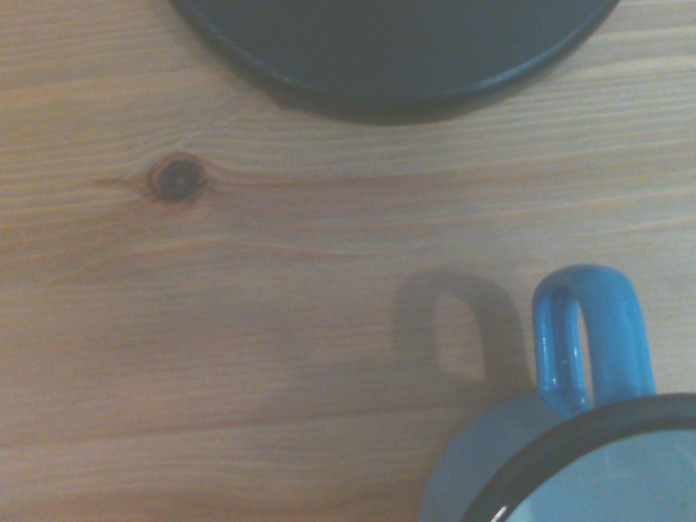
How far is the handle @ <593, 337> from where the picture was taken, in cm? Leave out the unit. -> 12.9
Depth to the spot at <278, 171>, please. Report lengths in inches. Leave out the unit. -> 7.8
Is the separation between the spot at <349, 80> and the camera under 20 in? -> Yes.
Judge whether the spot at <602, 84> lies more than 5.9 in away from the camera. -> Yes.
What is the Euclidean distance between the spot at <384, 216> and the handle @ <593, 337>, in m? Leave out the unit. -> 0.082
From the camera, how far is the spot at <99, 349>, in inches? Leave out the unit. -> 7.6
